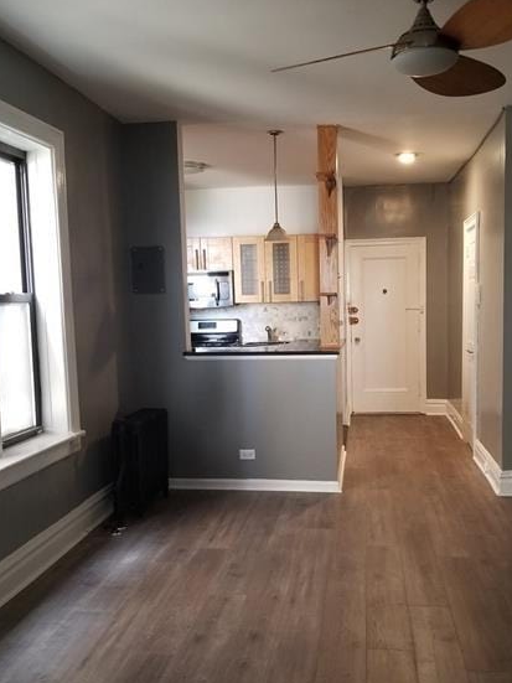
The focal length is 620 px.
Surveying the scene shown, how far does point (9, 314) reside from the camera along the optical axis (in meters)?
3.37

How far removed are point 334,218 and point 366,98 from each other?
2.82ft

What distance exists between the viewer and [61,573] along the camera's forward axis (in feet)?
10.4

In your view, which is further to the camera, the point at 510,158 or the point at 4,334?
the point at 510,158

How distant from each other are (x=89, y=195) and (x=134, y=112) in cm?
69

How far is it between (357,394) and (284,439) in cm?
289

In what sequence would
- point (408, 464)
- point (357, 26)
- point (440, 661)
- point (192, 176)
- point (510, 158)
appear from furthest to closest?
point (192, 176), point (408, 464), point (510, 158), point (357, 26), point (440, 661)

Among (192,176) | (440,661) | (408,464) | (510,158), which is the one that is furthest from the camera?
(192,176)

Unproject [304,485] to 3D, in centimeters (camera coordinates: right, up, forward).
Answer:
(35, -103, 439)

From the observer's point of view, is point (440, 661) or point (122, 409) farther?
point (122, 409)

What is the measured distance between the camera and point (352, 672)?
220 centimetres

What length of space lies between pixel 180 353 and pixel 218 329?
8.53 ft

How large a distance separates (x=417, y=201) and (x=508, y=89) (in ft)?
10.2

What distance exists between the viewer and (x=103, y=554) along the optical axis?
3392 mm

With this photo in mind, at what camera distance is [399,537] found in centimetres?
348

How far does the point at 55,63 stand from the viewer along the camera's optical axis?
337 centimetres

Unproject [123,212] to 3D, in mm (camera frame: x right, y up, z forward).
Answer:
(-938, 912, 4524)

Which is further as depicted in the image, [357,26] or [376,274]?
[376,274]

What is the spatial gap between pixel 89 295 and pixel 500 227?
278 centimetres

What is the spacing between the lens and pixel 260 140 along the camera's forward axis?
4.90 metres

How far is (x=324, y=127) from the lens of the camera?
4.48 m

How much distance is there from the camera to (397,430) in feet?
20.6

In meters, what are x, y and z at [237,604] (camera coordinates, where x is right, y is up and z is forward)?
(-0.08, -1.18, 2.75)
